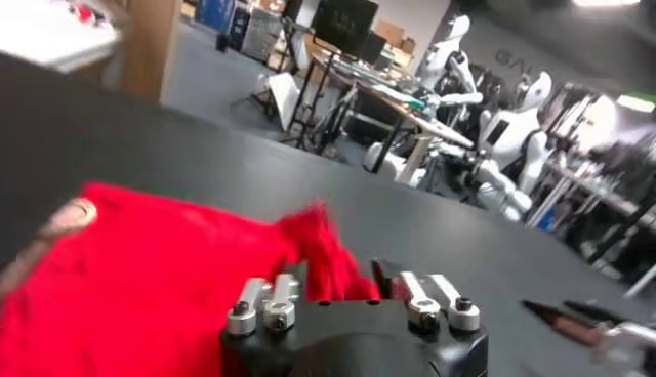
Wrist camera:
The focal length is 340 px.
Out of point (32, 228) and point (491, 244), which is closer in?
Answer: point (32, 228)
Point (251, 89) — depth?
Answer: 4091 mm
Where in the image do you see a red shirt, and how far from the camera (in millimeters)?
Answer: (134, 298), 226 mm
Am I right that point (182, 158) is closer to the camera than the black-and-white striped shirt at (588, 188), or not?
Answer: can't see any black-and-white striped shirt
